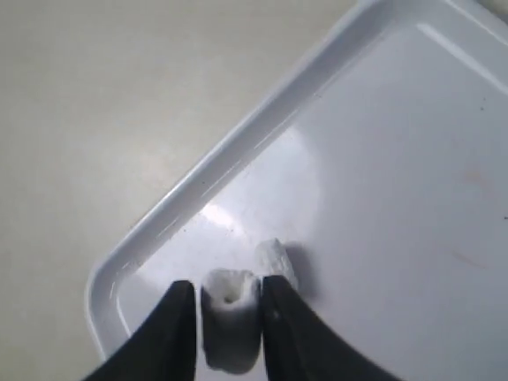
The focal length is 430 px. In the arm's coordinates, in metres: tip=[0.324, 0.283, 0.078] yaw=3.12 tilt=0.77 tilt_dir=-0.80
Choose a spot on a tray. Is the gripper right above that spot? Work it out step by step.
Tray: pixel (402, 159)
Going straight down, the gripper lands at: (229, 315)
Error right in the image ≈ 0.029 m
Error up in the image ≈ 0.060 m
Image right, in the arm's axes = (cos(yaw), sin(yaw)) = (cos(3.12), sin(3.12)) = (-1.000, 0.022)
Image up, in the arm's axes = (-sin(yaw), cos(yaw)) = (-0.022, -1.000)
Move = error right × image right + error up × image up = 0.029 × (-1.000, 0.022) + 0.060 × (-0.022, -1.000) = (-0.030, -0.059) m
Goal = tip + move = (0.324, 0.283) + (-0.030, -0.059) = (0.294, 0.224) m
Length of the move = √((-0.030)² + (-0.059)²) = 0.066 m
Lined up (within 0.02 m)? 0.066 ≥ 0.02, so no
